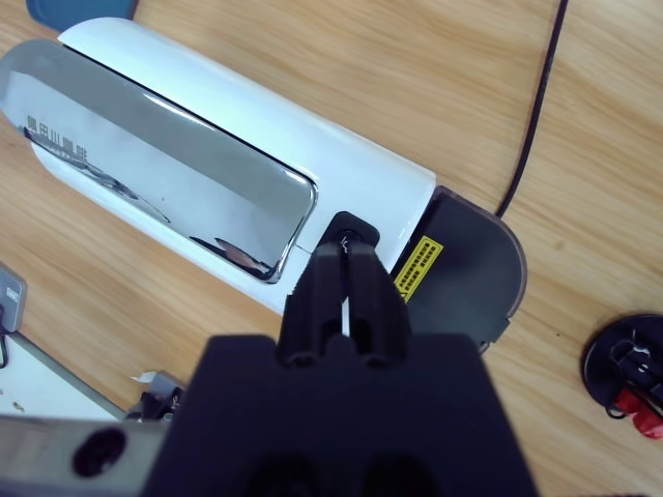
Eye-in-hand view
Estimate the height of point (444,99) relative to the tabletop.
It's 0.0 cm up.

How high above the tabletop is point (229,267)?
It's 21.5 cm up.

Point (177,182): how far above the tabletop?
Its height is 22.1 cm.

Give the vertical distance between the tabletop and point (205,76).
Its height is 20.4 cm.

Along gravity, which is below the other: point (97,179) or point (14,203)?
It's point (14,203).

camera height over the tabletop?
It's 34.1 cm up.

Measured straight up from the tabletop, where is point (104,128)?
It's 22.2 cm up.

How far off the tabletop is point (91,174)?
Its height is 21.8 cm.

